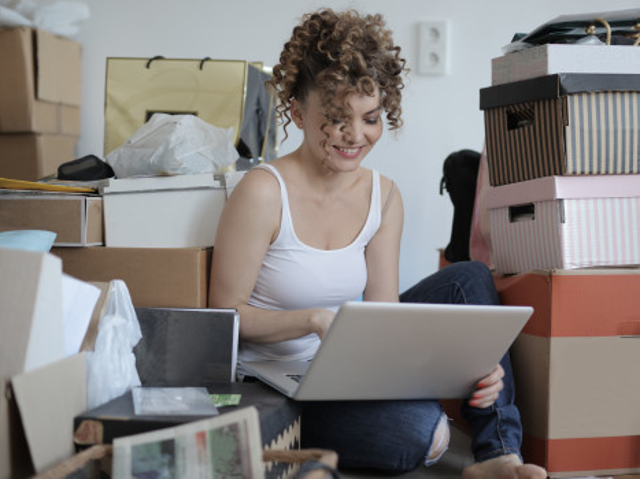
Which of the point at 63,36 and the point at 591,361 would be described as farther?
the point at 63,36

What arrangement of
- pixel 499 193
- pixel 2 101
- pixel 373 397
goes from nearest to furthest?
pixel 373 397
pixel 499 193
pixel 2 101

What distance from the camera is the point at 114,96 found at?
1.84 m

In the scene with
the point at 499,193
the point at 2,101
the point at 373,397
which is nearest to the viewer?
the point at 373,397

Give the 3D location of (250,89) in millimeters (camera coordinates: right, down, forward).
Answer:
(-161, -346, 1859)

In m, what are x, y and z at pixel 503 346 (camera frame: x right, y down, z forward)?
(0.26, 0.16, 1.15)

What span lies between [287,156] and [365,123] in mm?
173

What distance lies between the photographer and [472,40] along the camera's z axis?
2.29 metres

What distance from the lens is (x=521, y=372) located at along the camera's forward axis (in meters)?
1.40

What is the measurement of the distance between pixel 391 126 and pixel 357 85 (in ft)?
0.58

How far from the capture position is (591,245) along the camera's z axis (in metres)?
1.36

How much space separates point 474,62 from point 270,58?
1.93ft

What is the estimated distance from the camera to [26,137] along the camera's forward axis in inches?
84.4

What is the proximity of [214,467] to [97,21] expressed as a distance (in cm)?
184

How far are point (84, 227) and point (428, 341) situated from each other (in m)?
0.64

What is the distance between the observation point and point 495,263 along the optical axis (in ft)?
5.31

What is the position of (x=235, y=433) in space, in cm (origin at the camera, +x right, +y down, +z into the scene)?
(-9, 21, 87)

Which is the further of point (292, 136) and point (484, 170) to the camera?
point (292, 136)

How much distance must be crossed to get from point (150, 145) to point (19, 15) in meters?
0.86

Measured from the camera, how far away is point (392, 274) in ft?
4.91

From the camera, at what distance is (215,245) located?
134 cm

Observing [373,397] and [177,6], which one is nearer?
[373,397]

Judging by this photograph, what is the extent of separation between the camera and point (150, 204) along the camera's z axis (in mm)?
1408
